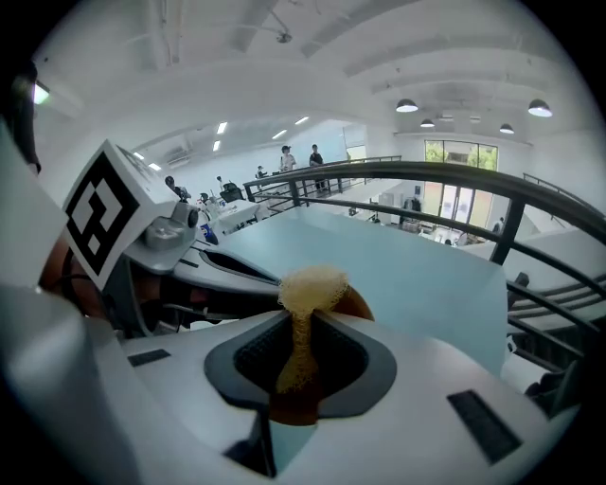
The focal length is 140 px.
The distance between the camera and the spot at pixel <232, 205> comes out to 198.2 centimeters.
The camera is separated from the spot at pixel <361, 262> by 43.8 centimeters.
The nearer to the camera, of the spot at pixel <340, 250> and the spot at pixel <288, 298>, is the spot at pixel <288, 298>.
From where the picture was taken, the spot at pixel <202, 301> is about 8.6 centimeters away.
